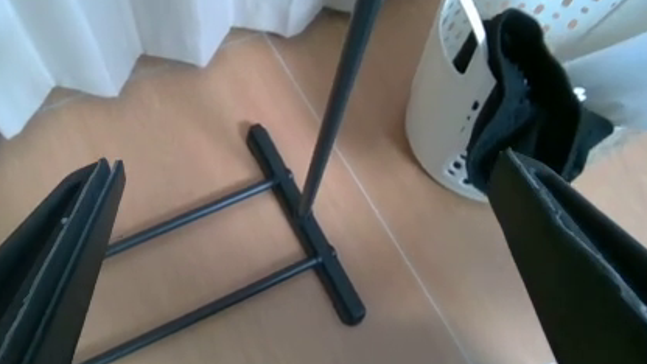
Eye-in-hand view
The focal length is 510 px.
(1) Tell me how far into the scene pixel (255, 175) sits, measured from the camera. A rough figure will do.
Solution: around 38in
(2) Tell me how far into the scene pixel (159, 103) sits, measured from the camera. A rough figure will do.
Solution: around 39in
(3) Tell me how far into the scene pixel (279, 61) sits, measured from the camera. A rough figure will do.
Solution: around 43in
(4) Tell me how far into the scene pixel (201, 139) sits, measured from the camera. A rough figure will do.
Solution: around 39in
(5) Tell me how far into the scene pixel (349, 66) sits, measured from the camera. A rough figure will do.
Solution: around 21in
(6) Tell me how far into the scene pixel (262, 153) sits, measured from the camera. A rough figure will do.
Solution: around 38in
